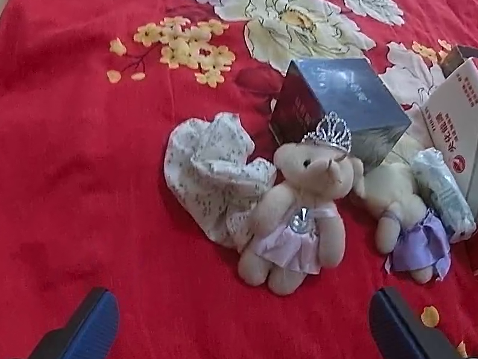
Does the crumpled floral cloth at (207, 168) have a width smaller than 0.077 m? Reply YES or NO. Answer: YES
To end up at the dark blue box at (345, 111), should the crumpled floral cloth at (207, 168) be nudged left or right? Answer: Right
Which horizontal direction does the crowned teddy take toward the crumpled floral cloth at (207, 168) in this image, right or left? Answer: Left
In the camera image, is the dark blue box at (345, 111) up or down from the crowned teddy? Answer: Up
